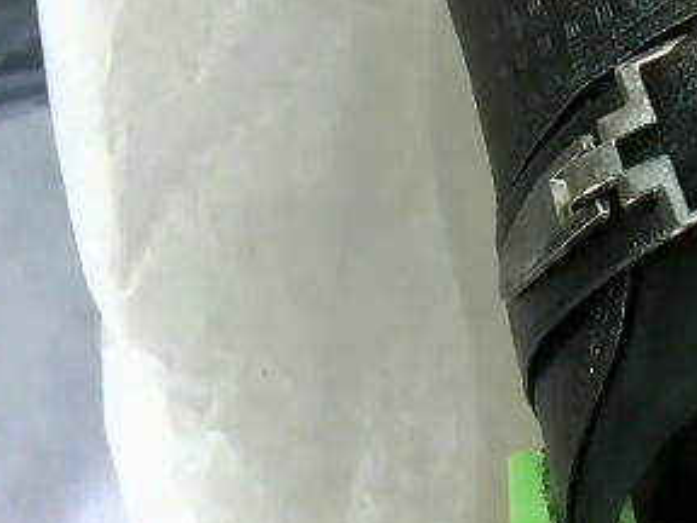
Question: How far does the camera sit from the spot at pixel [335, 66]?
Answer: 0.178 m

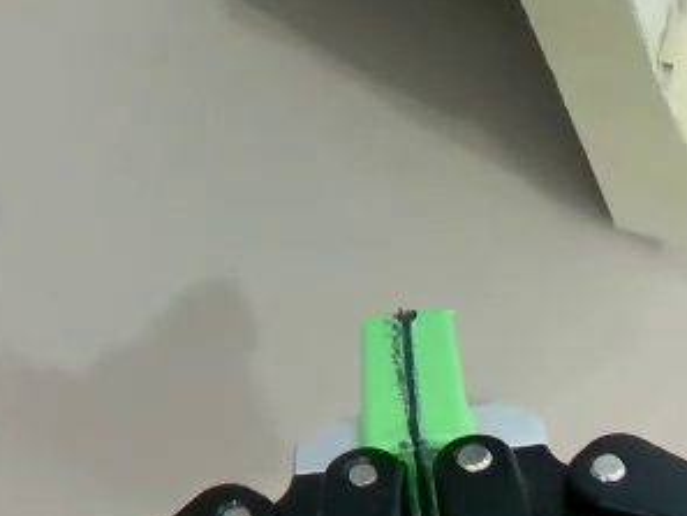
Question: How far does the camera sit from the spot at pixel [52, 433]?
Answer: 0.216 m

